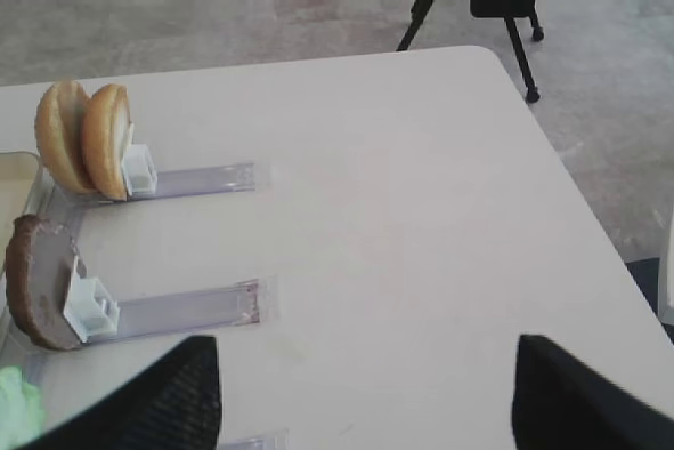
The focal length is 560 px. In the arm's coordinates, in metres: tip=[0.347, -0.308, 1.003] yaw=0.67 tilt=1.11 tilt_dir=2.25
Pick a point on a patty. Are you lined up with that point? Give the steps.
Patty: at (34, 297)
Where the gripper would land if lowered vertically: below the image
Offset right in the image ≈ -0.198 m
Offset up in the image ≈ 0.139 m
Image right, in the arm's axes = (cos(yaw), sin(yaw)) = (cos(0.67), sin(0.67)) = (0.784, 0.621)
Image up, in the arm's axes = (-sin(yaw), cos(yaw)) = (-0.621, 0.784)
Move = offset right × image right + offset up × image up = -0.198 × (0.784, 0.621) + 0.139 × (-0.621, 0.784) = (-0.242, -0.014) m
Goal = tip + move = (0.347, -0.308) + (-0.242, -0.014) = (0.105, -0.322) m
Length of the move = √((-0.242)² + (-0.014)²) = 0.242 m
Lined up (within 0.02 m)? 0.242 ≥ 0.02, so no
